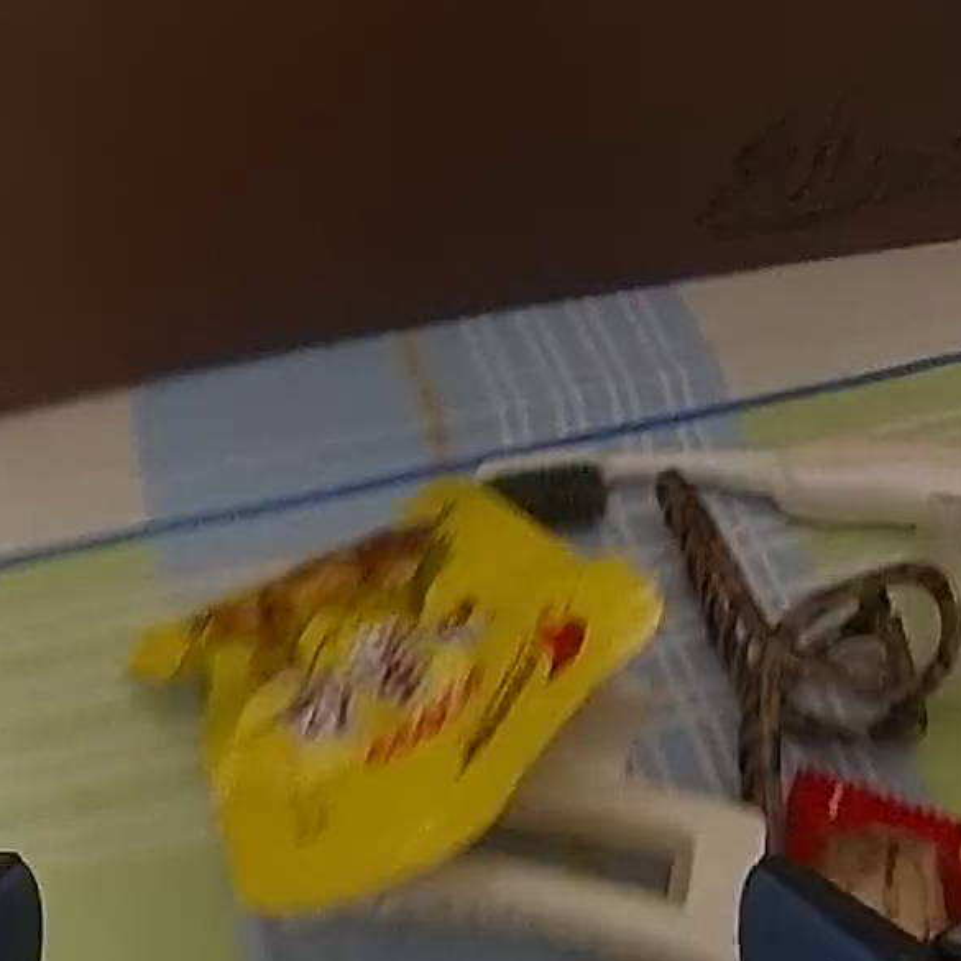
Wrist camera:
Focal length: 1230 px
If a slot were just wide enough for the box seen at [349, 92] to pass through, could the yellow snack pouch pass through it too?
A) no
B) yes
-> B)
If someone claimed the box seen at [349, 92] is larger than the yellow snack pouch, would they be in error?
A) yes
B) no
-> B)
